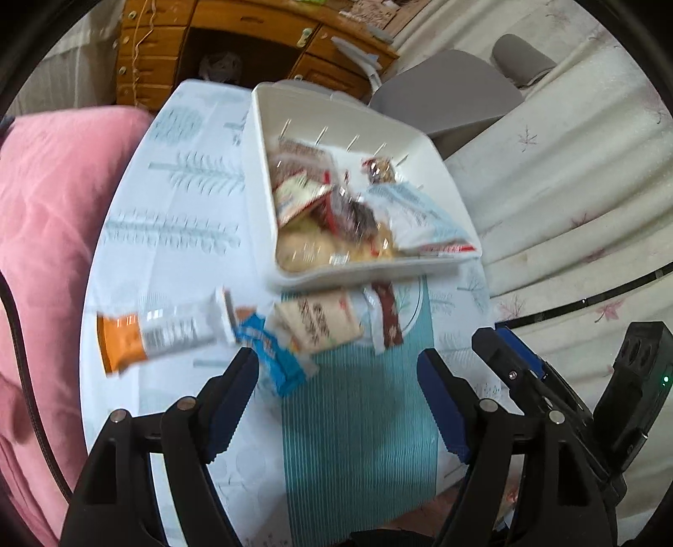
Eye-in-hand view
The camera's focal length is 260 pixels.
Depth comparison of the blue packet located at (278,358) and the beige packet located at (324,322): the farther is the beige packet.
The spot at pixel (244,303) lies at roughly 24.7 cm from the camera.
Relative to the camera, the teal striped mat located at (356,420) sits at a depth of 26.3 cm.
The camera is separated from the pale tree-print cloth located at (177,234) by 23.0 cm.
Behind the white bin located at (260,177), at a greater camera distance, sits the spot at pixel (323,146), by 16.5 cm.
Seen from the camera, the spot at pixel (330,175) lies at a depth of 29.6 cm.
